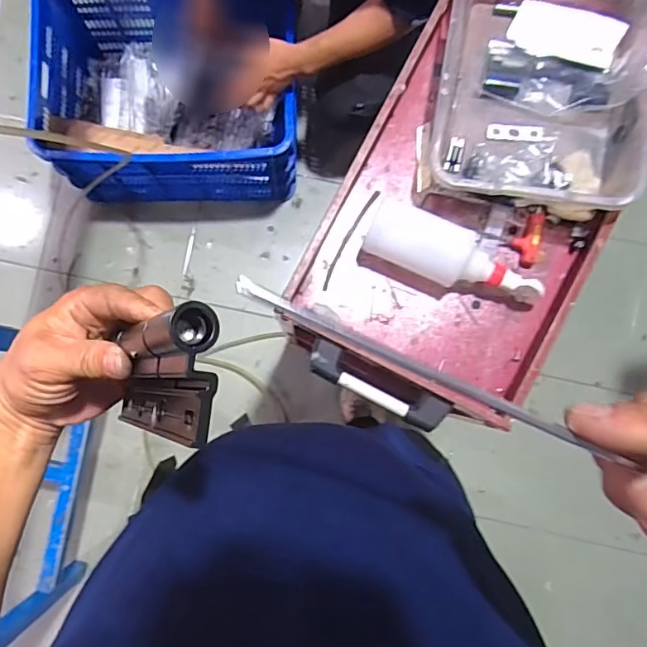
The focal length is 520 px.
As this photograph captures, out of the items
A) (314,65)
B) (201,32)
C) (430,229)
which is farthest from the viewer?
(201,32)

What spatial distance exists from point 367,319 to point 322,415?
0.631 meters

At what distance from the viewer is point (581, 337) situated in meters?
1.593

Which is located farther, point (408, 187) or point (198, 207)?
point (198, 207)

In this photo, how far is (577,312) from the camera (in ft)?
5.310

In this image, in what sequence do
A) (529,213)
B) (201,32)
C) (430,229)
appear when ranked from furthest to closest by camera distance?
(201,32), (529,213), (430,229)

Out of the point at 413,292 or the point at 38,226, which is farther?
the point at 38,226

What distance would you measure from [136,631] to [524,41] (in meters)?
0.880

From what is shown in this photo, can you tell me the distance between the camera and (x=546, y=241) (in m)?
0.800

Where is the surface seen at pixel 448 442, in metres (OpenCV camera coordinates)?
(0.338, 0.327, 1.438)

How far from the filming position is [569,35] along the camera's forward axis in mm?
814

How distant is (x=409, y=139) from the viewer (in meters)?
0.806

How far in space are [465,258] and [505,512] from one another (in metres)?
0.852

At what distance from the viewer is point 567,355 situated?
1.617 m

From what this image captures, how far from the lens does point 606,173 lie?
78.0 cm

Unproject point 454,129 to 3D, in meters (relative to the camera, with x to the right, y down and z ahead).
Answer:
(0.188, -0.279, 0.795)

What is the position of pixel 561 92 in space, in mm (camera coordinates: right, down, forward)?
(334, -325, 793)

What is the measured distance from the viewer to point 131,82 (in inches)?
53.28

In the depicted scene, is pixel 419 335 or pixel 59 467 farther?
pixel 59 467

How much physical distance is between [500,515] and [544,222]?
32.43 inches

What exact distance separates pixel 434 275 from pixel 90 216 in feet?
3.396

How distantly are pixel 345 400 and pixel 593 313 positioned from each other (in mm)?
798

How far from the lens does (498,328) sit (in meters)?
0.781
